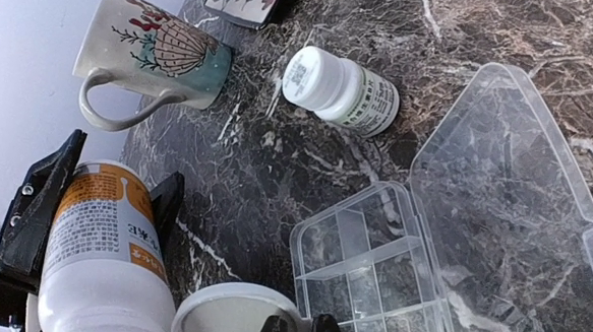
[request] If an ultrasonic sensor beside the lens pinged both, which echo would return first: the small white-capped bottle at <352, 97> or the shell-patterned mug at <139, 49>?
[reply] The small white-capped bottle.
[request] Does reaching the shell-patterned mug with the camera take a longer move than reaching the small white-capped bottle at <352, 97>?
[reply] Yes.
[request] Turning the picture a quarter turn clockwise, is the shell-patterned mug then below or above the small white-capped bottle at <352, 97>?
[reply] Above.
[request] From the camera's view, does putting your hand on the right side of the shell-patterned mug and pushing move the shell-patterned mug toward the small white-capped bottle at <352, 97>?
[reply] No.
